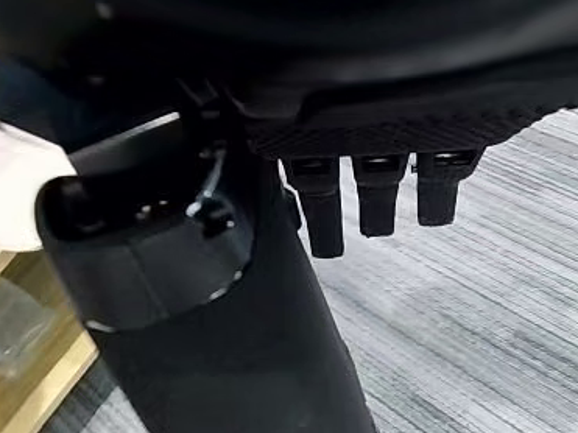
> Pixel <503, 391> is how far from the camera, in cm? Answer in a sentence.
The depth of pixel <503, 391> is 49.8 centimetres.
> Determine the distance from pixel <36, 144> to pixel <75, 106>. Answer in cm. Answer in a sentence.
As the crow flies, pixel <36, 144> to pixel <75, 106> is 42.0 centimetres.
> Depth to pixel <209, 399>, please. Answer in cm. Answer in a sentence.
In camera coordinates, pixel <209, 399> has a depth of 6.1 centimetres.
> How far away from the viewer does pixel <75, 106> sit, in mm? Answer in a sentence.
Measured from the camera, pixel <75, 106> is 56 millimetres away.
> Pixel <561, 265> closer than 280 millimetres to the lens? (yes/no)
no
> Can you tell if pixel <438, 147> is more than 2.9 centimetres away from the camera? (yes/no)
yes
